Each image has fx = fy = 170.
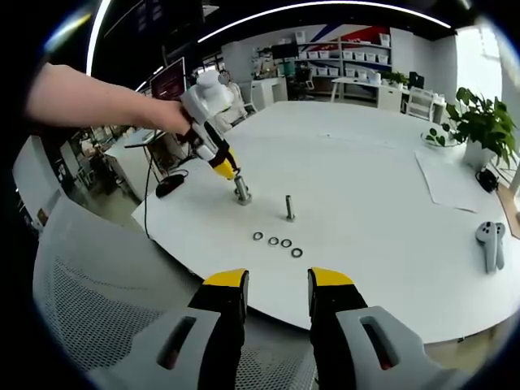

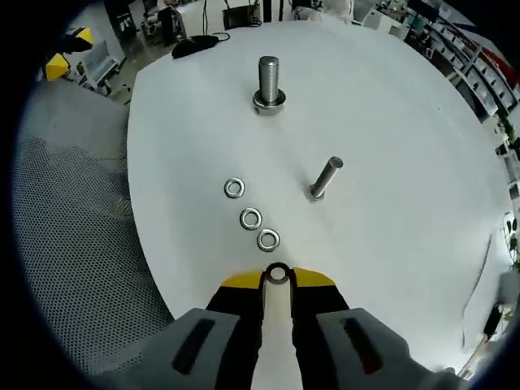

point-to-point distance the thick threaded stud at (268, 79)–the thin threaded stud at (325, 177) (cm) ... 11
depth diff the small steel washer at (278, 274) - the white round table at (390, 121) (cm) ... -6
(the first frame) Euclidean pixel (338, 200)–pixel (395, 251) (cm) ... 17
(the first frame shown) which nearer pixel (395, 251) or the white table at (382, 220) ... pixel (395, 251)
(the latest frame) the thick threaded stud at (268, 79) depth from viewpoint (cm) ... 14
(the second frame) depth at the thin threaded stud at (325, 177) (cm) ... 11
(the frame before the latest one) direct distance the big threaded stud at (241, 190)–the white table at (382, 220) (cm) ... 30
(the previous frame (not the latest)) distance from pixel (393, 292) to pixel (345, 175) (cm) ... 30
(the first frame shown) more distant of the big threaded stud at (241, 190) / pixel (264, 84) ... pixel (264, 84)
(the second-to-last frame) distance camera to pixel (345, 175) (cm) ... 41
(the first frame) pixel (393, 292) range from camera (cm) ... 18
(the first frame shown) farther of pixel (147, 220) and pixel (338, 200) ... pixel (147, 220)
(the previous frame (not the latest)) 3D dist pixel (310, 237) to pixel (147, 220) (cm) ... 45
